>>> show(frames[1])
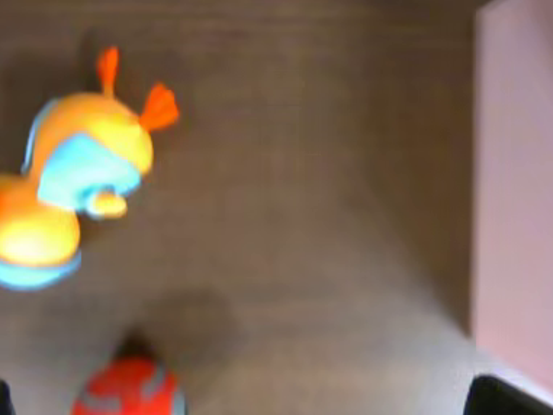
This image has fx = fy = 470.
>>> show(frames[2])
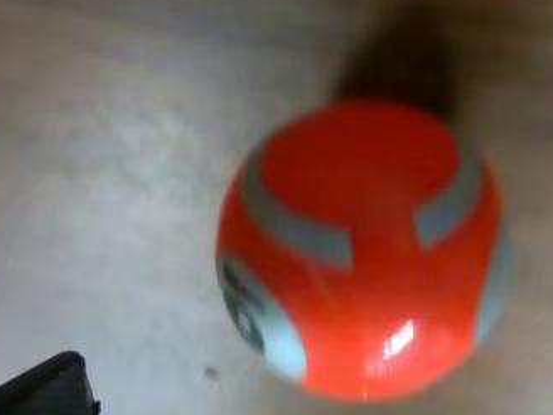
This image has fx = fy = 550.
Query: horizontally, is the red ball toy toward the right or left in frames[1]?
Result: Left
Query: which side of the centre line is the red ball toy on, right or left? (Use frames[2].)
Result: Right
